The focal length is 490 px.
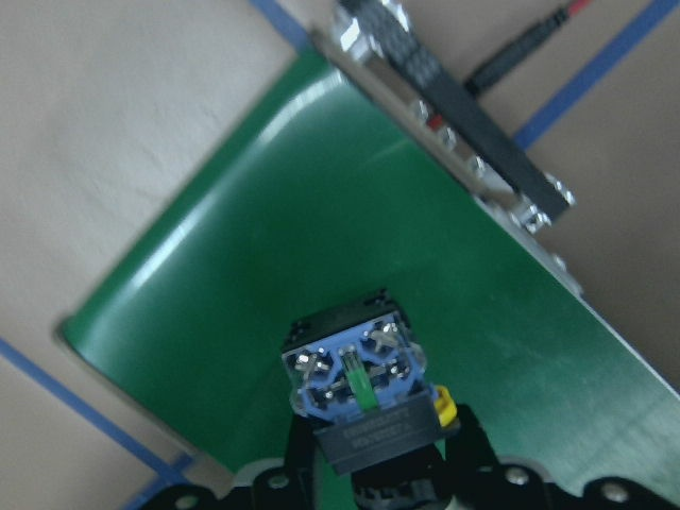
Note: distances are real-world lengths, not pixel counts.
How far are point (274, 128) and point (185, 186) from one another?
0.134ft

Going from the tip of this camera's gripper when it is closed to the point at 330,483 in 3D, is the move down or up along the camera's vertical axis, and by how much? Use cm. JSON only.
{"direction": "down", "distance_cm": 2.8}

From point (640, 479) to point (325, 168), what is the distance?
0.180 meters

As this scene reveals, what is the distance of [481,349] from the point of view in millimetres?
188

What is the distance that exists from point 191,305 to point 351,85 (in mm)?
101

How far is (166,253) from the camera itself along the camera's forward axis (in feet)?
0.610

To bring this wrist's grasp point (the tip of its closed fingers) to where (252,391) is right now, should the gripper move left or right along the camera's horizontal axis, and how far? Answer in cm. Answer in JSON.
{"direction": "left", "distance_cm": 4.9}

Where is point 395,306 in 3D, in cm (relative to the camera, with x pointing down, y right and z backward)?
(1.5, 1.6, -15.0)

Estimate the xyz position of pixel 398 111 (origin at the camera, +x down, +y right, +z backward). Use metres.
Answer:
(-0.055, 0.021, -0.185)

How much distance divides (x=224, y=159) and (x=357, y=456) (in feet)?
0.360

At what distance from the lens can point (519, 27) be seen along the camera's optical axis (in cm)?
21.9

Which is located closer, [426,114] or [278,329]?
[278,329]

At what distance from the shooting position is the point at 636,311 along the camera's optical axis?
256 millimetres

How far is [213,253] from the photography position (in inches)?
7.28

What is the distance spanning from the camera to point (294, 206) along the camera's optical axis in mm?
178

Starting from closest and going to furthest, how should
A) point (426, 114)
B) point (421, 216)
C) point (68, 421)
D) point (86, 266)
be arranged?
point (421, 216) < point (426, 114) < point (86, 266) < point (68, 421)

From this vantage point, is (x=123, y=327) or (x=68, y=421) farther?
(x=68, y=421)

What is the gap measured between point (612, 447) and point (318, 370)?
0.453 ft

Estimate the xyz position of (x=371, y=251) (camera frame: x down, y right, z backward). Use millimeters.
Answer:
(-2, 10, -180)

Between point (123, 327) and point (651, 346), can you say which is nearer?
point (123, 327)

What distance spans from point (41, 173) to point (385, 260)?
0.604 feet

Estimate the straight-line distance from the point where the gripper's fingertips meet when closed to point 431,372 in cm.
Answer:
4.0

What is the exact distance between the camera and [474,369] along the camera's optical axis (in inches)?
7.51

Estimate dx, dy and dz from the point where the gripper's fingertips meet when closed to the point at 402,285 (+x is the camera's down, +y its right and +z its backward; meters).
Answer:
(-0.047, 0.010, -0.022)

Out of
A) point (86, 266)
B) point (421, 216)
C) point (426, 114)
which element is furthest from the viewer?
point (86, 266)

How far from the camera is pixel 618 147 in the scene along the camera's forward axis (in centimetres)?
23.3

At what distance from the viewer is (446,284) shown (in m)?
0.182
